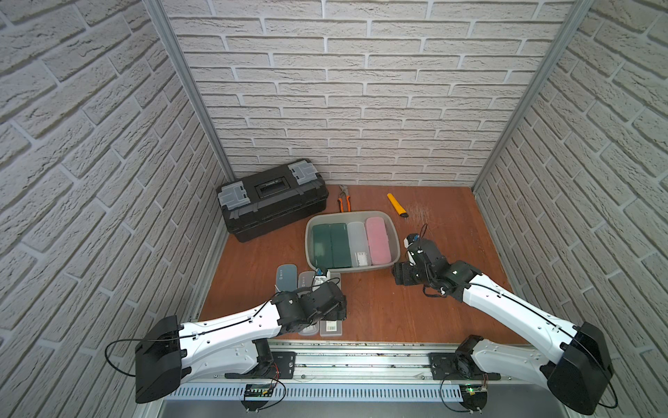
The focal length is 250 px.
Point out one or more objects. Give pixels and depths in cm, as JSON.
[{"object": "clear frosted pencil case", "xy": [358, 250], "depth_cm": 99.9}, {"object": "dark green flat pencil case", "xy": [340, 251], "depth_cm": 97.9}, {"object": "black plastic toolbox", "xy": [255, 207], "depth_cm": 93.0}, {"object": "grey-green storage tray", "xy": [334, 241], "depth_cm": 101.0}, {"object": "yellow utility knife", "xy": [399, 209], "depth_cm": 114.2}, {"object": "orange-handled pliers", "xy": [344, 193], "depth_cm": 119.9}]
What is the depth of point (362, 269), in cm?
93.6
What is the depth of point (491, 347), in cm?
61.8
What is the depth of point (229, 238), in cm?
104.8
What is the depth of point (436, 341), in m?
0.808
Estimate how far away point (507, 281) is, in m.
0.939
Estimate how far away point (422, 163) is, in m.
1.165
